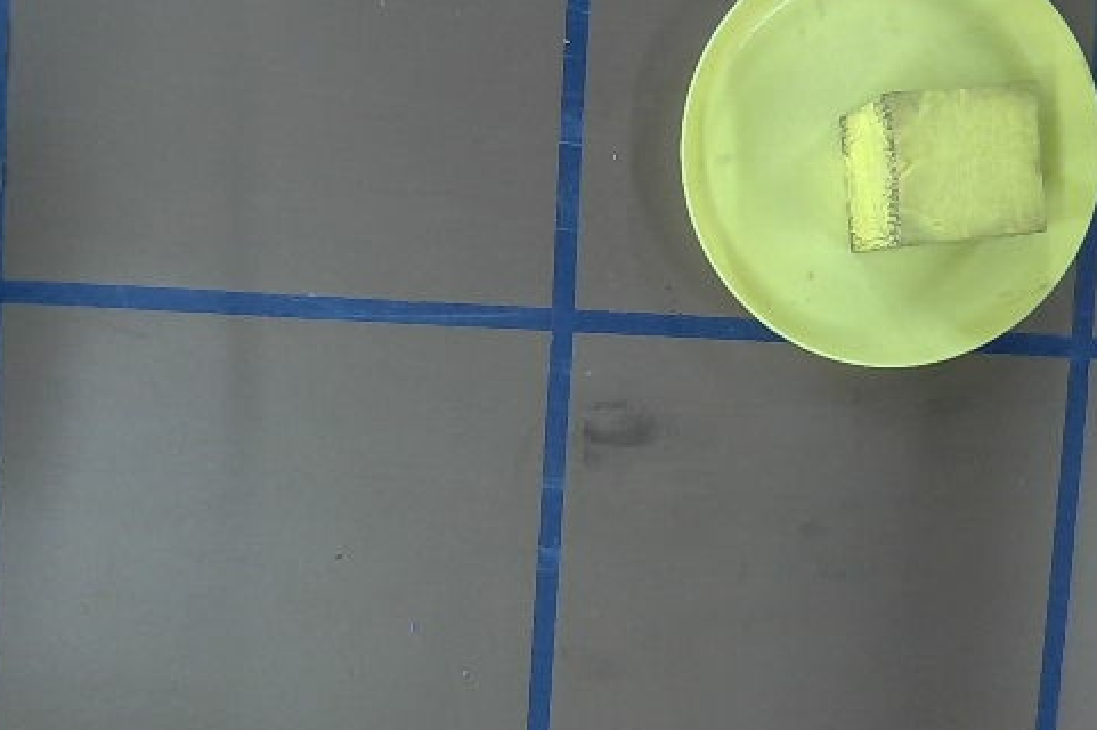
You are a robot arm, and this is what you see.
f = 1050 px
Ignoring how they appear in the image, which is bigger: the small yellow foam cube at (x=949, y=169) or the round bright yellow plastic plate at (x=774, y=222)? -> The round bright yellow plastic plate.
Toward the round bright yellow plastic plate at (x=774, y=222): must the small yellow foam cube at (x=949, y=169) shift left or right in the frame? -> Left.
